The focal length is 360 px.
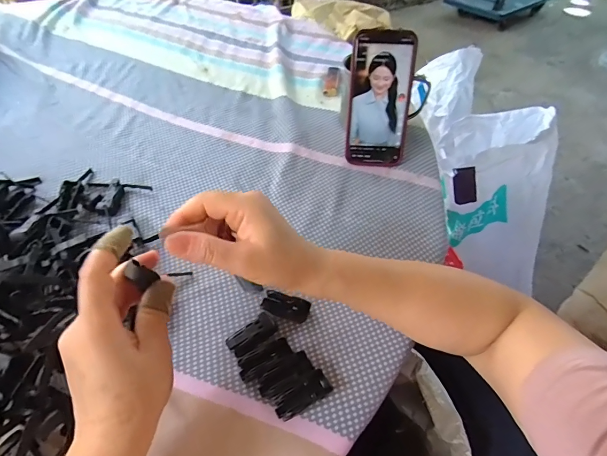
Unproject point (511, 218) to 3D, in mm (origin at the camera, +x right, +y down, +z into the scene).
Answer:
(549, -26, 956)

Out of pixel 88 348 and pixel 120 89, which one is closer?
pixel 88 348

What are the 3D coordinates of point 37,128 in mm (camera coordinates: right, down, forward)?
(-395, -147, 538)

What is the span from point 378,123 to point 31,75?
0.615 meters

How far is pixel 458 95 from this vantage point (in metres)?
1.069

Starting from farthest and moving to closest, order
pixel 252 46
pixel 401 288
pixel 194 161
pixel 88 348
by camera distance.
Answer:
pixel 252 46, pixel 194 161, pixel 401 288, pixel 88 348

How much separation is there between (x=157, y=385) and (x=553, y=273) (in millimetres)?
1470

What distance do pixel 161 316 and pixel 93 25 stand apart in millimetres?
810

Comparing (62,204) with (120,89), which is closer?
(62,204)

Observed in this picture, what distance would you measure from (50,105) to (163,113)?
185 millimetres

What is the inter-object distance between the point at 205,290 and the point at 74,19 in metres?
0.786

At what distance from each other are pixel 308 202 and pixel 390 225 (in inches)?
4.01

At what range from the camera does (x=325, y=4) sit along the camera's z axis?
2391 mm

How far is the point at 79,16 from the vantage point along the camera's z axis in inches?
31.73

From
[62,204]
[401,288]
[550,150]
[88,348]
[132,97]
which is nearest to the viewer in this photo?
[88,348]

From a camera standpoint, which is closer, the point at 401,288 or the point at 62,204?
the point at 401,288

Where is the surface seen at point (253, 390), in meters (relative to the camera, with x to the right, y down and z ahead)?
(-0.042, 0.137, 0.305)

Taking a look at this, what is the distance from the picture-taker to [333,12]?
2519 millimetres

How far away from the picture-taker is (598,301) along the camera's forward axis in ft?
3.724

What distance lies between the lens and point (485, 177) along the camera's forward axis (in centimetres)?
83.8

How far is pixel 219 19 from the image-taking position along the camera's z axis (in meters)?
0.815

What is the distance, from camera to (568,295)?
4.110ft

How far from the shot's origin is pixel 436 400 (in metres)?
0.464
